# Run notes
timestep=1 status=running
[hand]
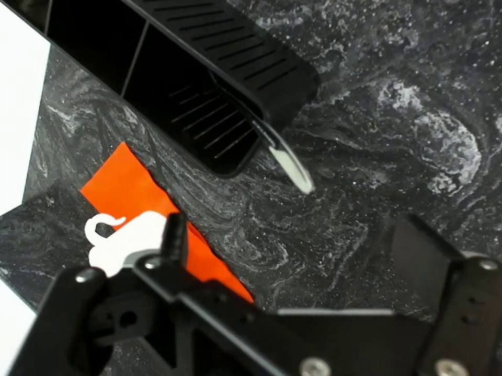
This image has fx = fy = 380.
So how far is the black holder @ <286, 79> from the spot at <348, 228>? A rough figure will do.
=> roughly 16 cm
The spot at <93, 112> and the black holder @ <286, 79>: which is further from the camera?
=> the spot at <93, 112>
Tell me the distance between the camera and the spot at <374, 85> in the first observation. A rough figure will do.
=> roughly 29 cm
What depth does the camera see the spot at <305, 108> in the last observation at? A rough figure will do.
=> roughly 32 cm
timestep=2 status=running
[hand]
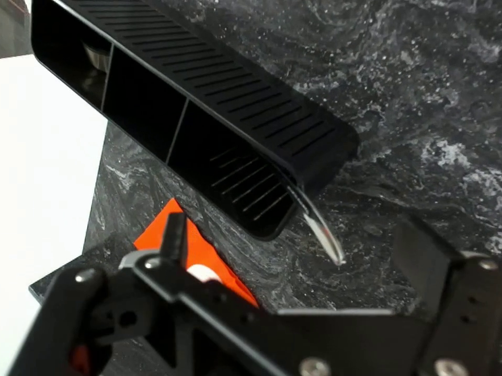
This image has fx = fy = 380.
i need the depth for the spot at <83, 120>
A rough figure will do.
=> roughly 51 cm
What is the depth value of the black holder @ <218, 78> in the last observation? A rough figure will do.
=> roughly 28 cm
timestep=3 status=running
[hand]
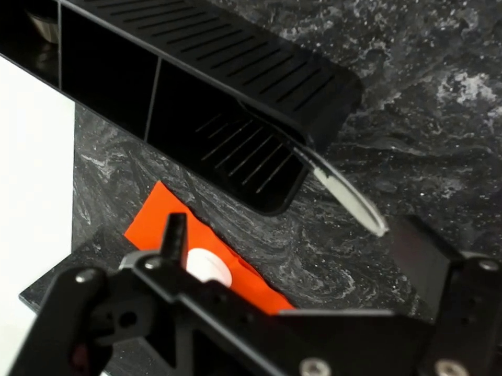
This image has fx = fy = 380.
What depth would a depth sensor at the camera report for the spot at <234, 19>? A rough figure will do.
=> roughly 28 cm
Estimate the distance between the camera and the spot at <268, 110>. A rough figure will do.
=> roughly 19 cm
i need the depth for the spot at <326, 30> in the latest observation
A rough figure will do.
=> roughly 26 cm
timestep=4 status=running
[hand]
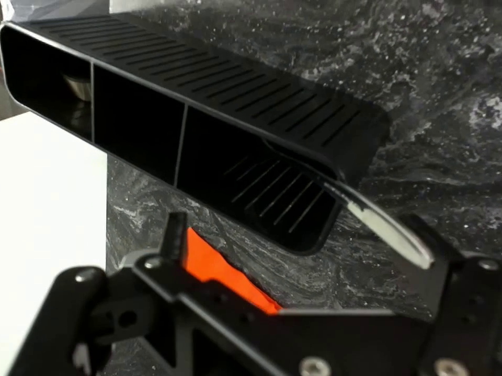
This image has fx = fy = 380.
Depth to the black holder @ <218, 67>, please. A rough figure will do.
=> roughly 27 cm
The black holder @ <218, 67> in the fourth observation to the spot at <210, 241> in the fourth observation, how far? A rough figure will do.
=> roughly 21 cm
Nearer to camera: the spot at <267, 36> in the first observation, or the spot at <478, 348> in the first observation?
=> the spot at <478, 348> in the first observation
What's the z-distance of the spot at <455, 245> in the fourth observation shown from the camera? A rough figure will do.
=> roughly 29 cm
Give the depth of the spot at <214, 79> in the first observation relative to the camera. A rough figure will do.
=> roughly 32 cm
